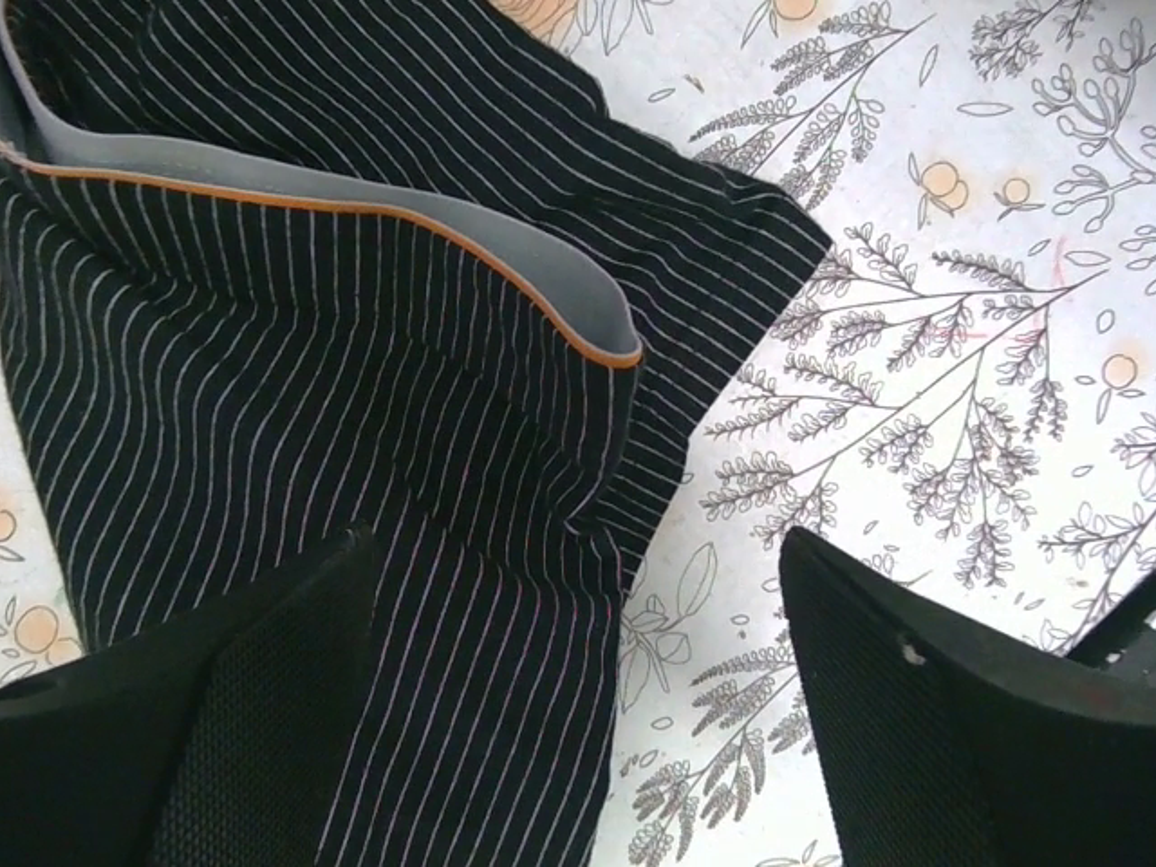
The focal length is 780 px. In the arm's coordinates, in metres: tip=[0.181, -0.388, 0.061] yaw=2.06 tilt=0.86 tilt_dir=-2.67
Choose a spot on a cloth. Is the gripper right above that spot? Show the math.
Cloth: at (298, 369)
Spot straight below the gripper: (579, 517)
Error right in the picture ≈ -0.066 m
Error up in the picture ≈ 0.035 m
Picture right, in the arm's axes = (cos(yaw), sin(yaw)) = (cos(2.06), sin(2.06)) = (-0.470, 0.883)
Picture up, in the arm's axes = (-sin(yaw), cos(yaw)) = (-0.883, -0.470)
Move = error right × picture right + error up × picture up = -0.066 × (-0.470, 0.883) + 0.035 × (-0.883, -0.470) = (0.000, -0.075) m
New position = tip + move = (0.181, -0.388) + (0.000, -0.075) = (0.181, -0.463) m
Distance to move = √(0.000² + (-0.075)²) = 0.075 m
Lined up (within 0.02 m)? 0.075 ≥ 0.02, so no
